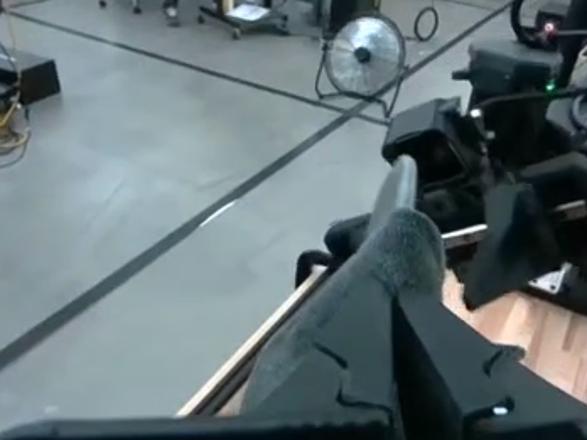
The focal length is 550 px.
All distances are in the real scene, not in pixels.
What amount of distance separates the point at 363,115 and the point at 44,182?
1.574 metres

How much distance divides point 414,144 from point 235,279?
1.746m

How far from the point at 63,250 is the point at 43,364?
54.0cm

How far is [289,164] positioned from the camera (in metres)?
2.557

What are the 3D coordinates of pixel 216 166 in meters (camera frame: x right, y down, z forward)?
(-0.348, -0.251, 2.575)

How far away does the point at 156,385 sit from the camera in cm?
169.0

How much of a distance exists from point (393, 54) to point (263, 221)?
1.516 meters

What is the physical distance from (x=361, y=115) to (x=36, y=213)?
161.4 centimetres

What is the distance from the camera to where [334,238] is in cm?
35.4

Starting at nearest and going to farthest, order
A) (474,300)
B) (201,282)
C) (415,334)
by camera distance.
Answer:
(415,334), (474,300), (201,282)

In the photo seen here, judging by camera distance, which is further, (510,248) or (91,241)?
(91,241)

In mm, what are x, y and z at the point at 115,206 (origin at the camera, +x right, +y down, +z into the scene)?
(-745, -58, 2393)

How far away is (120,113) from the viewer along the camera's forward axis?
300.8cm

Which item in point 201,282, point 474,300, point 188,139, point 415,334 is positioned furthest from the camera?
point 188,139

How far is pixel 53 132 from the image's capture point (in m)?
2.895

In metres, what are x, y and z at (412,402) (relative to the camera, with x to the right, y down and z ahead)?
(0.019, 0.028, 0.084)

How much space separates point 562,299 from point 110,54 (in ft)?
11.384

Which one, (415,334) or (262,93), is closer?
(415,334)

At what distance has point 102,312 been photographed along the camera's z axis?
1.933 metres

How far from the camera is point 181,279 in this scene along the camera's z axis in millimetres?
2031

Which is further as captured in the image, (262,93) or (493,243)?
(262,93)

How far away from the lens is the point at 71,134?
2.872m

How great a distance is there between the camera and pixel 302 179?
2455 mm
